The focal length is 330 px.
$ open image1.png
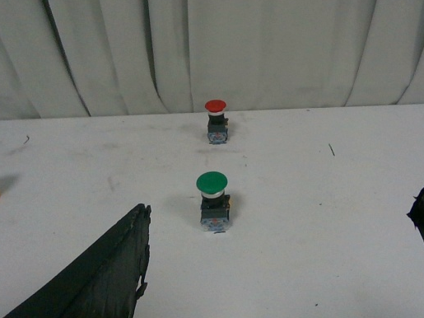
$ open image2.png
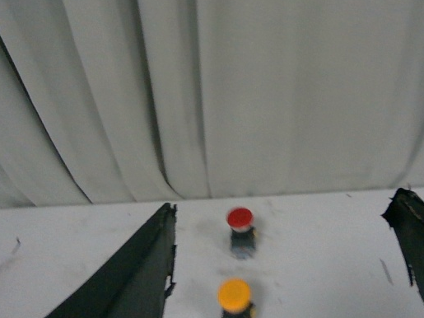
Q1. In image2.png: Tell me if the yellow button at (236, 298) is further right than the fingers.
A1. No

